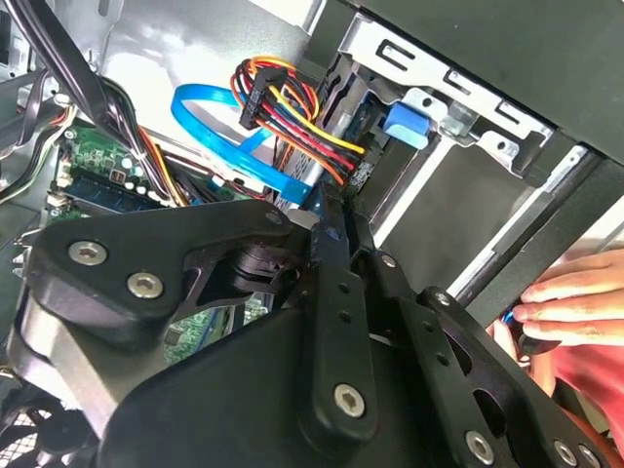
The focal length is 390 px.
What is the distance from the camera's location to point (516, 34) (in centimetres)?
11.5

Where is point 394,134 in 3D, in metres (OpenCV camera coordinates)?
(0.031, -0.037, 0.144)

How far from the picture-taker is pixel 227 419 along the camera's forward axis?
0.192ft

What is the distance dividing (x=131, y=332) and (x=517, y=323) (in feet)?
1.32

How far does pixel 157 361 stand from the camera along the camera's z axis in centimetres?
6.9

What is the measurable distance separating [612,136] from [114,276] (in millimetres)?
159

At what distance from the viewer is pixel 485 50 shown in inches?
4.58

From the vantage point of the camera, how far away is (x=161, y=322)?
0.07 metres

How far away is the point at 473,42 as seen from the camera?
11.5 centimetres

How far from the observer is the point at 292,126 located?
14.7 cm

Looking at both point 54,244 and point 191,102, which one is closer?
point 54,244

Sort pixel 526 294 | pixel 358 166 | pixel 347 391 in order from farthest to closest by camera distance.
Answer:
1. pixel 526 294
2. pixel 358 166
3. pixel 347 391

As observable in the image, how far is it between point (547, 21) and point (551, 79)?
0.057 feet

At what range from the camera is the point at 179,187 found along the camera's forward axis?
10.06 inches

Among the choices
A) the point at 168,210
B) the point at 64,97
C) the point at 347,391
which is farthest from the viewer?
the point at 64,97

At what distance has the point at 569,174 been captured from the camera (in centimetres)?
14.5

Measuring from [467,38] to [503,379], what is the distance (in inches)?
3.80

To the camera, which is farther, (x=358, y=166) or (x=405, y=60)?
(x=358, y=166)

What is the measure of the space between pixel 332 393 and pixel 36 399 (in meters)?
0.38

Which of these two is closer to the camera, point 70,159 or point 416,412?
point 416,412

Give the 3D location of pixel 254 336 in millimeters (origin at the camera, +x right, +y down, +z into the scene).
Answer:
(-11, 20, 75)

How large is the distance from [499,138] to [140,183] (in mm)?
251

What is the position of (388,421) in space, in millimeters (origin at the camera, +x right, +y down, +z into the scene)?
(14, 35, 71)
